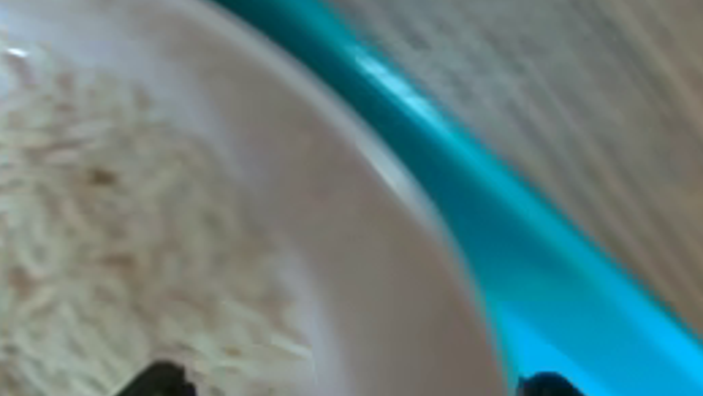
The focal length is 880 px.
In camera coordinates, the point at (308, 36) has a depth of 11.6 centimeters.
